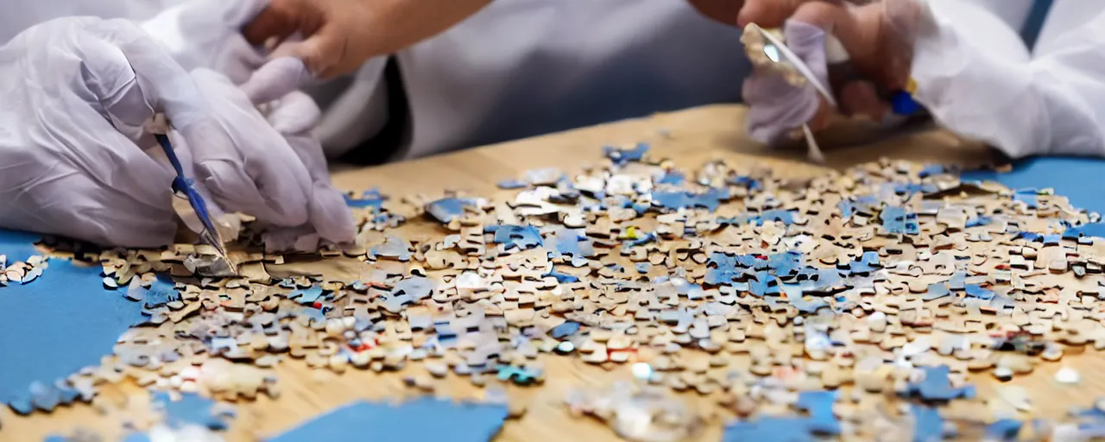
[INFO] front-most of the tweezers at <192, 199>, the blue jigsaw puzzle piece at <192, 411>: the blue jigsaw puzzle piece
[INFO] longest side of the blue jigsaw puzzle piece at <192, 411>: 3 cm
